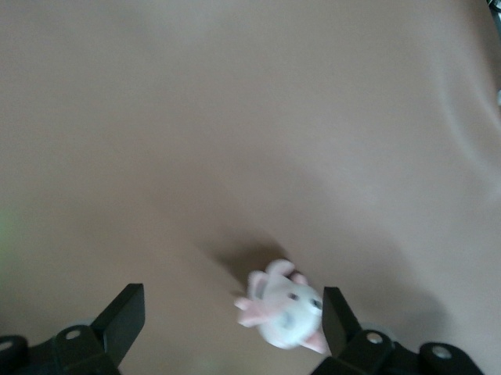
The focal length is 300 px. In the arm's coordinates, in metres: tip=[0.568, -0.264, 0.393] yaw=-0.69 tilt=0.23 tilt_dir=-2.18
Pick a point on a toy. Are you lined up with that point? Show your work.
Toy: at (282, 305)
Where the gripper would land: (242, 157)
Error right in the image: about 0.066 m
Error up in the image: about -0.248 m
Image right, in the arm's axes = (cos(yaw), sin(yaw)) = (cos(-0.69), sin(-0.69)) = (0.771, -0.637)
Image up, in the arm's axes = (-sin(yaw), cos(yaw)) = (0.637, 0.771)
Move = error right * image right + error up * image up = 0.066 * (0.771, -0.637) + (-0.248) * (0.637, 0.771) = (-0.107, -0.233) m
Goal = tip + move = (0.568, -0.264) + (-0.107, -0.233) = (0.461, -0.497) m
Distance to move = sqrt((-0.107)^2 + (-0.233)^2) = 0.256 m
Lined up (within 0.02 m)? 0.256 >= 0.02, so no
